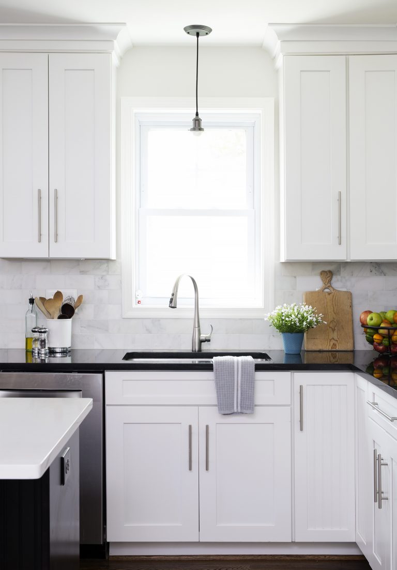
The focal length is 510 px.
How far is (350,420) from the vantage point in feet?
8.20

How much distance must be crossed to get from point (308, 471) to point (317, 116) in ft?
6.10

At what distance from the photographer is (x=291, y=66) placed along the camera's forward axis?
2.81 m

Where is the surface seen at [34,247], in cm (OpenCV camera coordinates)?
(-89, -21, 280)

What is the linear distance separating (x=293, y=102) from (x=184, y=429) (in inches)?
72.1

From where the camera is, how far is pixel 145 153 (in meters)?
3.22

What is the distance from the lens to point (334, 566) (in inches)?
98.9

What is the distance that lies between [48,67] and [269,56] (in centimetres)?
129

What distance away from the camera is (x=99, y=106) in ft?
9.16

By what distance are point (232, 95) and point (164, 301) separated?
1315 millimetres

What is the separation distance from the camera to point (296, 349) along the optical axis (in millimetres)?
2879

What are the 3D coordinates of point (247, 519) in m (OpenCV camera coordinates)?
(0.24, 1.15, 2.51)

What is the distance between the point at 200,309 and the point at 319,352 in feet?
2.43

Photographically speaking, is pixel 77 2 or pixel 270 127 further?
pixel 270 127

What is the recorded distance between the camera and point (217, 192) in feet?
10.6

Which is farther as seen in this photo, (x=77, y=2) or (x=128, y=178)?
(x=128, y=178)

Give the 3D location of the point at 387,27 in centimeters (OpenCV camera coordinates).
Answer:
(103, -139, 278)

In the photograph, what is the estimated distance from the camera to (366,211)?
2809 mm

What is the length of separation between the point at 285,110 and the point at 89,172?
1.12 meters

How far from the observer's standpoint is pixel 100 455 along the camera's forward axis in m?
2.49
